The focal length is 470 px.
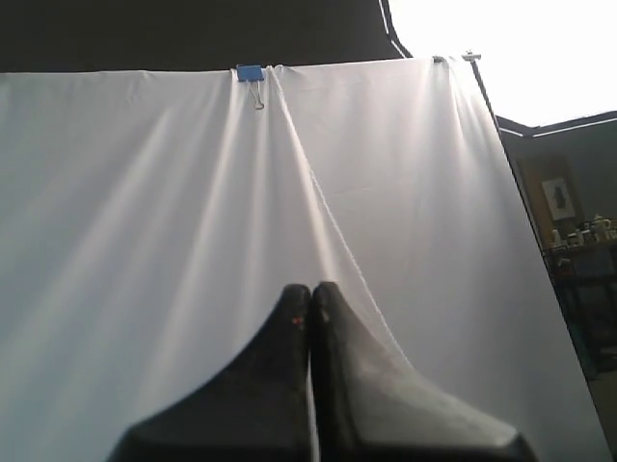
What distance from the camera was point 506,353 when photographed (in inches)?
39.62

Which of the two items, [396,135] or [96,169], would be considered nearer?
[96,169]

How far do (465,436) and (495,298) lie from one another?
1060mm

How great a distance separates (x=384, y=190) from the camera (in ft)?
3.31

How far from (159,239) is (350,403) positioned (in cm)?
82.0

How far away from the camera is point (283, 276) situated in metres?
0.87

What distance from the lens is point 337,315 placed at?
0.10 metres

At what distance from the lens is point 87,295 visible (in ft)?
2.54

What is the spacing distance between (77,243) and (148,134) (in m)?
0.24

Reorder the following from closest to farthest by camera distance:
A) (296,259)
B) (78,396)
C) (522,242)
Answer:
1. (78,396)
2. (296,259)
3. (522,242)

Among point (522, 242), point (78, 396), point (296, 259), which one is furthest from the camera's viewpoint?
point (522, 242)

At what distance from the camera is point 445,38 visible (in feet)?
4.04

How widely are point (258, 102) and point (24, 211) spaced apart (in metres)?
0.47

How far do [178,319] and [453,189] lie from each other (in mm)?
651

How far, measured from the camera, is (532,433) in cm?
98.7

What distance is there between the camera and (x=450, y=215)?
1.05 metres

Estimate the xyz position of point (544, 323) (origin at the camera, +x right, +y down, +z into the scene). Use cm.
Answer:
(51.8, 25.0, 104.6)

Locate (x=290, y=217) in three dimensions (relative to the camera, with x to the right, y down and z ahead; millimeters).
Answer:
(-31, 15, 908)

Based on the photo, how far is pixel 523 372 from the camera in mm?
1008

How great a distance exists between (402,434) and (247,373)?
0.098ft

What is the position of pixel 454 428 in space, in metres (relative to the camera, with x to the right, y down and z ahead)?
(0.019, 0.028, 0.061)

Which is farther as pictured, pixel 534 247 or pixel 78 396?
pixel 534 247

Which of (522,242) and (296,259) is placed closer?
(296,259)
